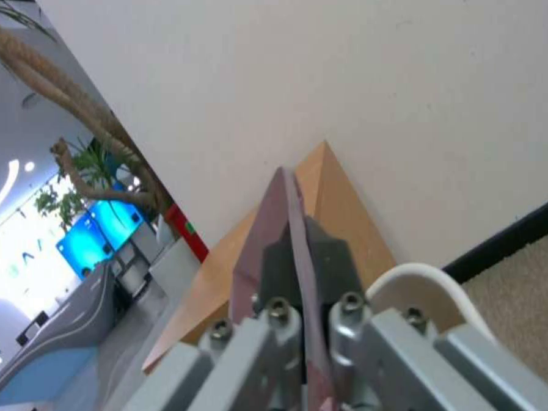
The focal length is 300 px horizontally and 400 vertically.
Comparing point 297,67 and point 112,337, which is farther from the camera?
point 112,337

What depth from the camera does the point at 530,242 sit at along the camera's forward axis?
26.97 inches

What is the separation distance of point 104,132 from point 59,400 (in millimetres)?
4841

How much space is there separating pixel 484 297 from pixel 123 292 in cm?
605.6

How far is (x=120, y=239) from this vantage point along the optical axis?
237.07 inches

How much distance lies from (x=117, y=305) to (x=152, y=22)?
5673 mm

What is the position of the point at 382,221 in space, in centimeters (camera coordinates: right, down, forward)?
(27.1, 3.0, 74.3)

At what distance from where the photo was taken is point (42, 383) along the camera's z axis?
4616 mm

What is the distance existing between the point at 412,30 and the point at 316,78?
205 mm

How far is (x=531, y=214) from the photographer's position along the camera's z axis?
2.195 ft

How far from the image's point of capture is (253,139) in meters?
0.743

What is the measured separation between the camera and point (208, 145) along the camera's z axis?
773 millimetres

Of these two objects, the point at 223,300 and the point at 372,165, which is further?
the point at 372,165

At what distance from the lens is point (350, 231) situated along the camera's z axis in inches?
20.55

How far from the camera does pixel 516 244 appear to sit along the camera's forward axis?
0.694 meters

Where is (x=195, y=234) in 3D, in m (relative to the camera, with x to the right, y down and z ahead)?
(-0.268, 0.077, 1.045)

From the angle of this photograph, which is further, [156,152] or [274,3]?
[156,152]
